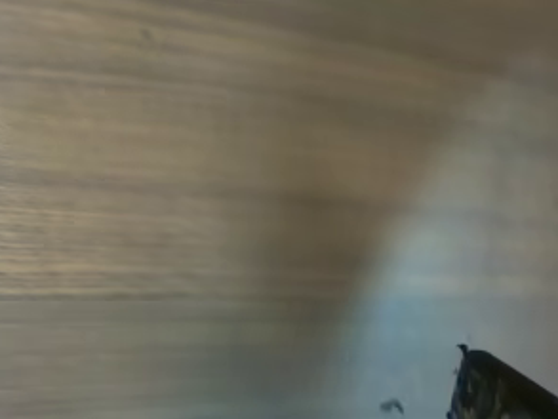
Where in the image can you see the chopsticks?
Can't see any chopsticks.

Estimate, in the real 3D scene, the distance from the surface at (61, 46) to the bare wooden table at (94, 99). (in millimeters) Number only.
31

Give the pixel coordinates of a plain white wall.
Not in frame.

